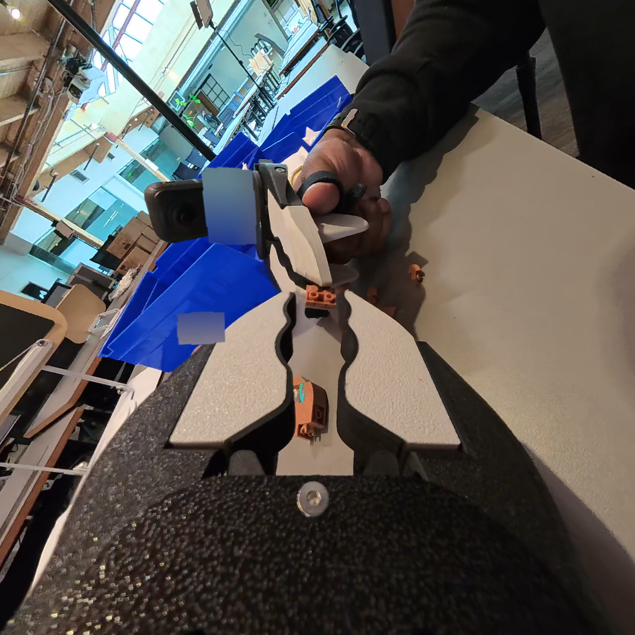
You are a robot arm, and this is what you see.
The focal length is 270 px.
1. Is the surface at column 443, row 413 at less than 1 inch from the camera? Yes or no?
no
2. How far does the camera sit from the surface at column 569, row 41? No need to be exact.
That's 7 inches.
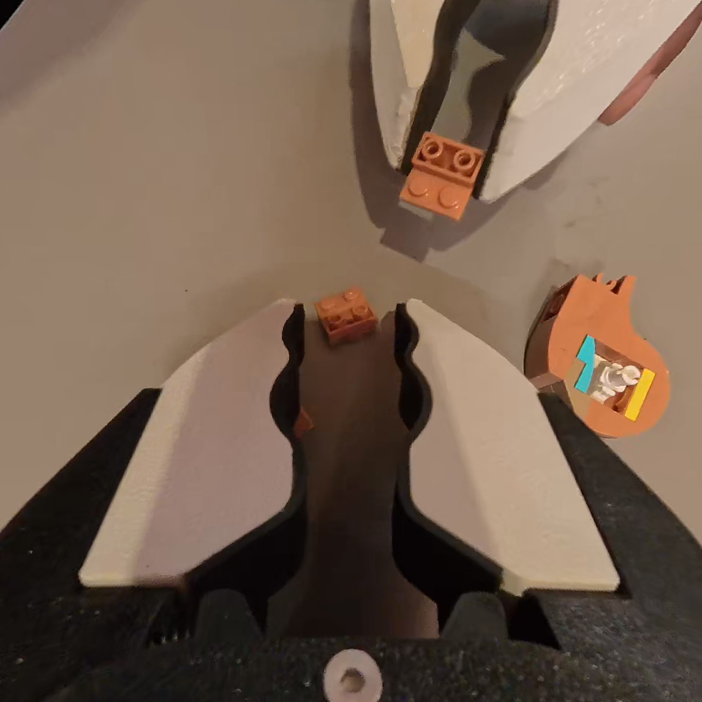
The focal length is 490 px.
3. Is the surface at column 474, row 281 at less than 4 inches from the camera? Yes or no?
no
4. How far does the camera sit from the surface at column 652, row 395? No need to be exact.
That's 6 inches.
